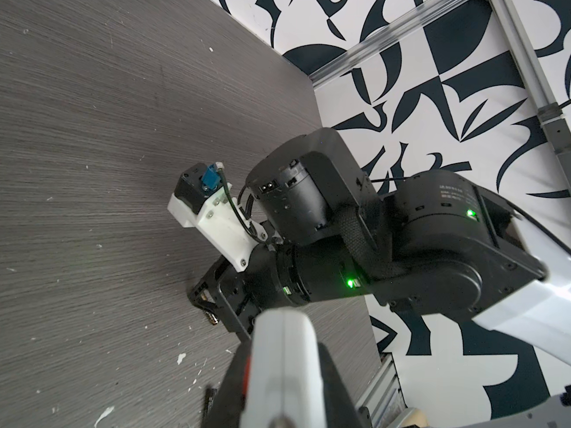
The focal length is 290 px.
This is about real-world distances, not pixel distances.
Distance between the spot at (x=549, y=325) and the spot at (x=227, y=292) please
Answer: 21.8 cm
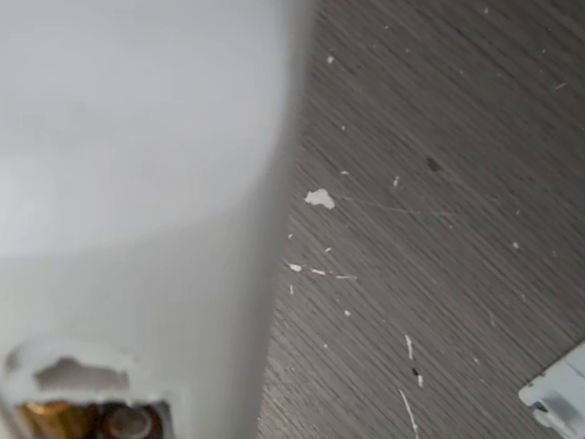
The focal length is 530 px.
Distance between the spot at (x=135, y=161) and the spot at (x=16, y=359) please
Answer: 3.1 cm
